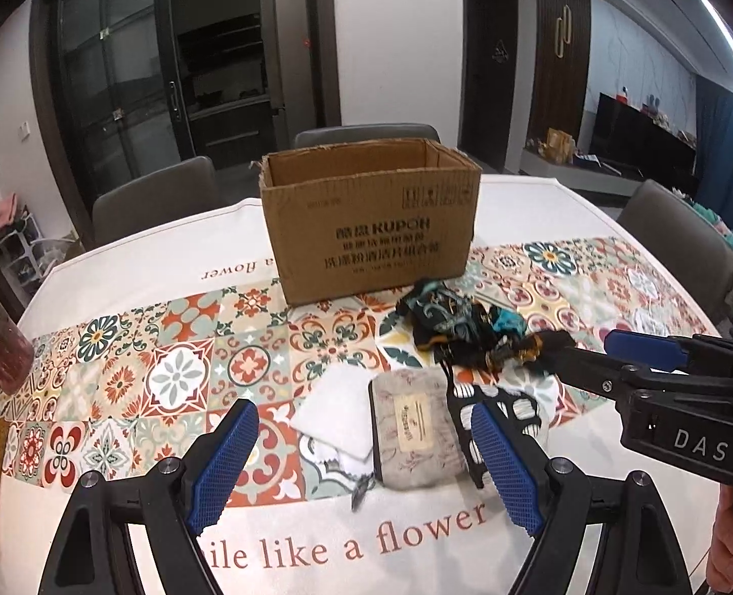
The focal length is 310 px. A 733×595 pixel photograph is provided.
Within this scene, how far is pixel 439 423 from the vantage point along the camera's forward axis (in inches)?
9.00

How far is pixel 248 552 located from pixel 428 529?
0.147m

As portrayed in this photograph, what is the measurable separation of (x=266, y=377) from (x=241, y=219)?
15.23 inches

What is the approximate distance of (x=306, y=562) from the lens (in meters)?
0.170

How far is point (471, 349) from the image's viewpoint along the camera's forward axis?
0.290 m

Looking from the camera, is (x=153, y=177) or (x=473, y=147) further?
(x=473, y=147)

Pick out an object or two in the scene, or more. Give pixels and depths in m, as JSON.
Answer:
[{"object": "open cardboard box", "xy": [369, 224], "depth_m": 0.318}, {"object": "grey fabric pouch", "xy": [414, 431], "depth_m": 0.234}, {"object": "white cloth", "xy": [336, 413], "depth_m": 0.262}]

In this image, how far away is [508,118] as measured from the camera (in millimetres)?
2419

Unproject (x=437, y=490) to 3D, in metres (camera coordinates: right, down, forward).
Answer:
(0.059, 0.156, 0.213)

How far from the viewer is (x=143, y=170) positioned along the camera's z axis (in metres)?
1.244

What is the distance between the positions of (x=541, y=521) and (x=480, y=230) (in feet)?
1.650

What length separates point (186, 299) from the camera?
0.398 m

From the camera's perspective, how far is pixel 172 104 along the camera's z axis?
105.4cm

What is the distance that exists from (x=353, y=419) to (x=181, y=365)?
214mm

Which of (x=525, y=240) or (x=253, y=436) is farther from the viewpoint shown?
(x=525, y=240)

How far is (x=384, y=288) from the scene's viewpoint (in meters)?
0.387

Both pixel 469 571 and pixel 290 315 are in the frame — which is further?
pixel 290 315

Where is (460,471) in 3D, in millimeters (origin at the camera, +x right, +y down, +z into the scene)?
(72, 132, 203)
